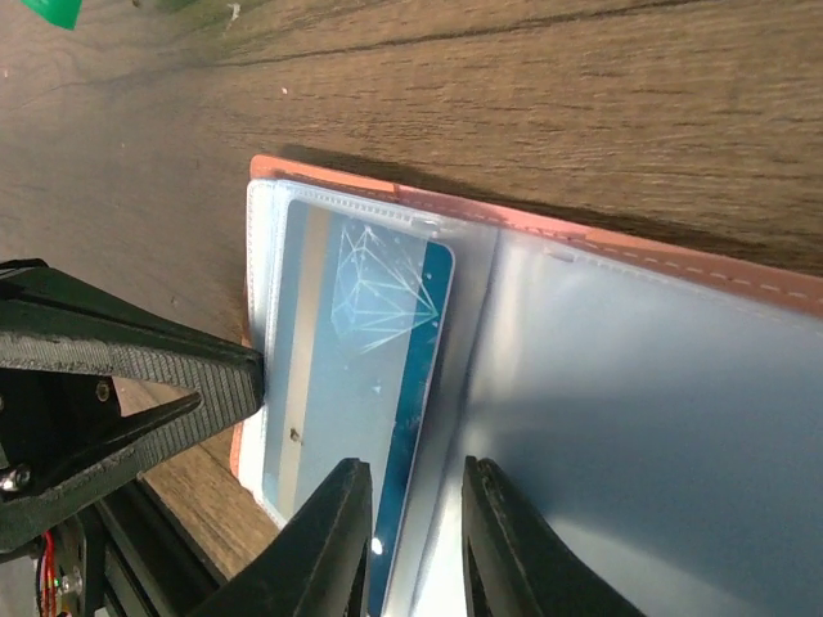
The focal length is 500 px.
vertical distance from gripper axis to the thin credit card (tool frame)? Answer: up 1.2 inches
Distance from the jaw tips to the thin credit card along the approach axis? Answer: 1.1 inches
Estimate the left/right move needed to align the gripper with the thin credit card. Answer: left 0.4 inches
